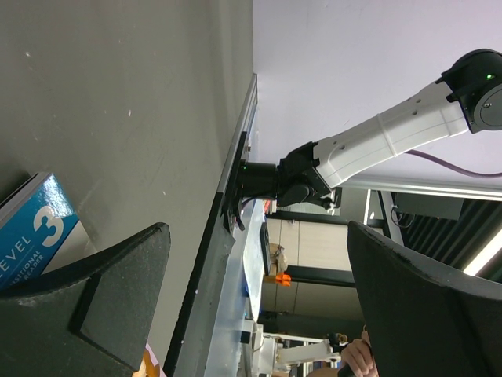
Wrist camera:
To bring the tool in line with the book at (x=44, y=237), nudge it left.
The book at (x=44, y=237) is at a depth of 0.100 m.
